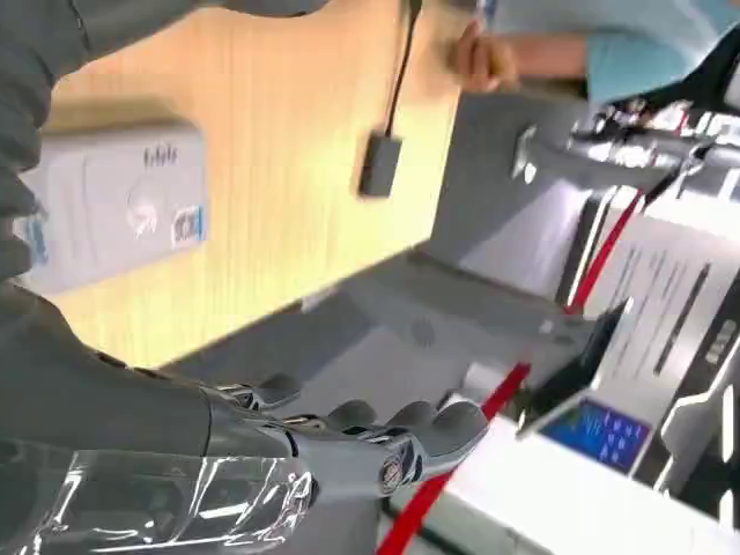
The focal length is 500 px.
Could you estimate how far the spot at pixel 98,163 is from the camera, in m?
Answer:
0.267 metres
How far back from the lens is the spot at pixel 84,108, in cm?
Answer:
28.0 centimetres
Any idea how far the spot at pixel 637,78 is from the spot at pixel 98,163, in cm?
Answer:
78.1 centimetres
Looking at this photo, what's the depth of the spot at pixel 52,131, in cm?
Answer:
26.8 centimetres
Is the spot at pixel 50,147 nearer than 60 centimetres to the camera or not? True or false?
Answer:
true
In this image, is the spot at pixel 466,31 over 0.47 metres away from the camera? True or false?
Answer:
true
